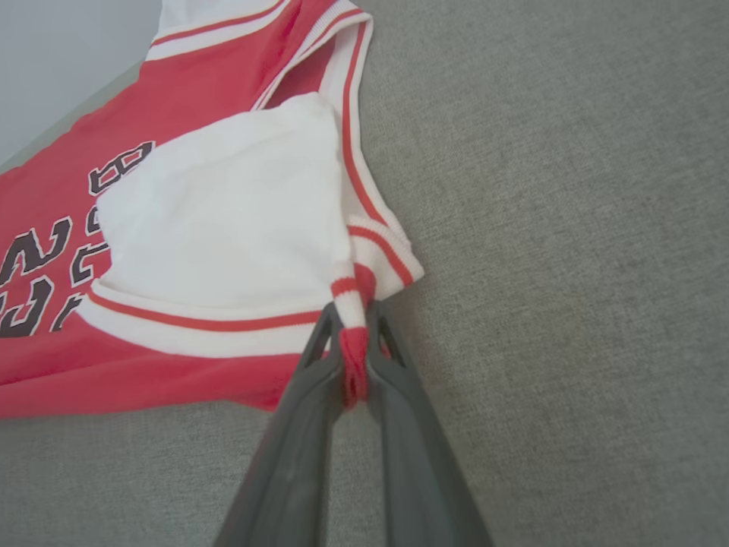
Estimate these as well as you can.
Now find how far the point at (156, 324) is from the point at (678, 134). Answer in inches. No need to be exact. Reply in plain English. Taking depth into account, the point at (678, 134) and the point at (156, 324) are 7 in apart.
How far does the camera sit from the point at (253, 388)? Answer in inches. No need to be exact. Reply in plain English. In this image, the depth of the point at (253, 388) is roughly 5 in.
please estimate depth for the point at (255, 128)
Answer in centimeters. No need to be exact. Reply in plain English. The distance between the lens and the point at (255, 128) is 16 cm.
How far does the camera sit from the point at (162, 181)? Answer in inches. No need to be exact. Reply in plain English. The point at (162, 181) sits 6 in from the camera.
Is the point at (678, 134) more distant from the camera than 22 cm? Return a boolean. false
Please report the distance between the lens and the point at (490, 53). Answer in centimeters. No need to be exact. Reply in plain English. The distance from the camera to the point at (490, 53) is 15 cm.
